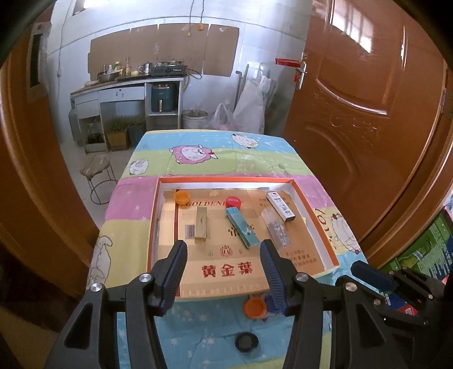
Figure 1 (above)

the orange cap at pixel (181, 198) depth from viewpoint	32 cm
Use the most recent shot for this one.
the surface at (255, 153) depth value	52 cm
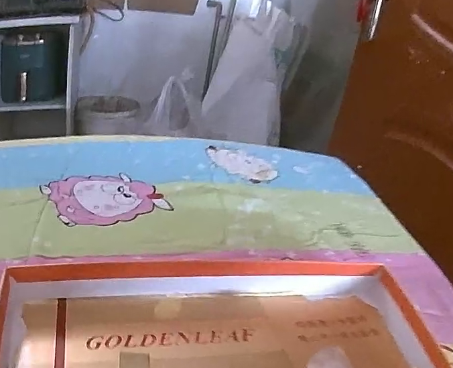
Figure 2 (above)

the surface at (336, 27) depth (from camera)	153 cm
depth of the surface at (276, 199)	47 cm
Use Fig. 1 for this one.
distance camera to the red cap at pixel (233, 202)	33 cm
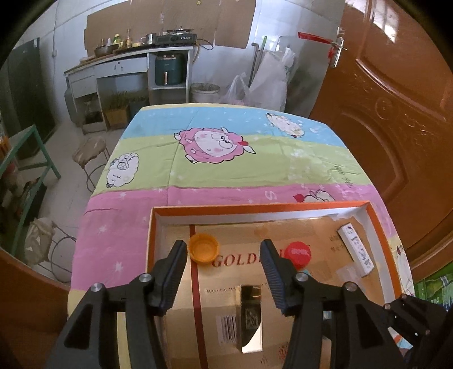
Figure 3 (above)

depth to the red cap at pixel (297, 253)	16 cm
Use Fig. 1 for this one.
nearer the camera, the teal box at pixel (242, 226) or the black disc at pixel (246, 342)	The black disc
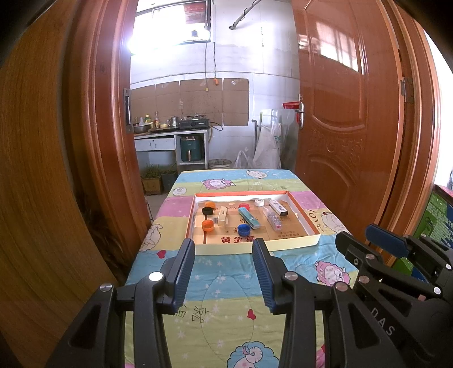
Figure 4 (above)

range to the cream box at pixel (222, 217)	43 cm
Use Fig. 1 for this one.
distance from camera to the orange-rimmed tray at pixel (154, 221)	27 cm
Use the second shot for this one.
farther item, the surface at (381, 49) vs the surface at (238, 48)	The surface at (238, 48)
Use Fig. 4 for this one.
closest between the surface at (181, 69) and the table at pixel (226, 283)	The table at pixel (226, 283)
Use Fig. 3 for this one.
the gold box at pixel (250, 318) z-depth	11 cm
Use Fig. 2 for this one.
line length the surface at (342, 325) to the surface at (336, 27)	149 cm
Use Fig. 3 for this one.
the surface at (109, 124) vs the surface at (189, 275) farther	The surface at (109, 124)
